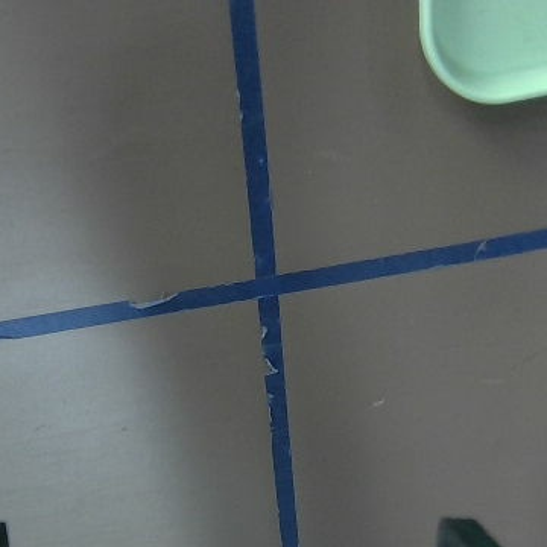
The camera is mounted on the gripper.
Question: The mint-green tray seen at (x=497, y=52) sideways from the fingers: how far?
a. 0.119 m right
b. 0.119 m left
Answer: a

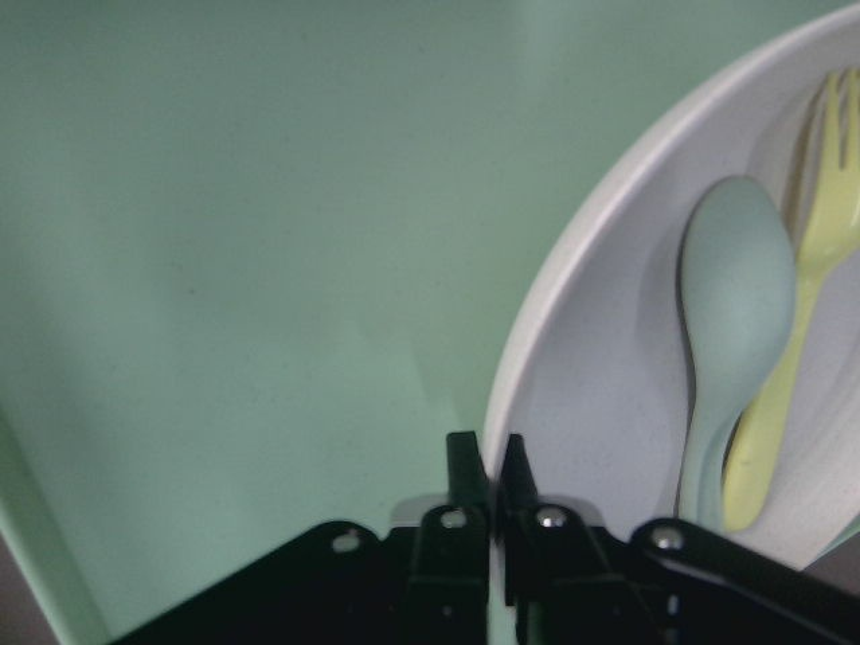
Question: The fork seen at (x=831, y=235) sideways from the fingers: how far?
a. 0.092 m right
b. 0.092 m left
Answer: a

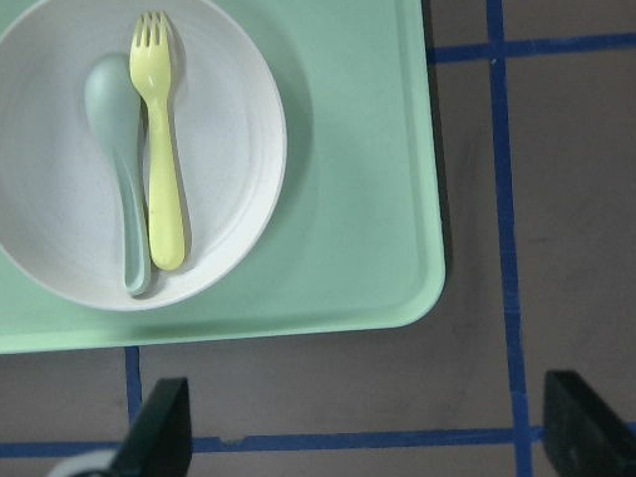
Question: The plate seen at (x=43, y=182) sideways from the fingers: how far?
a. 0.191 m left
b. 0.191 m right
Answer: a

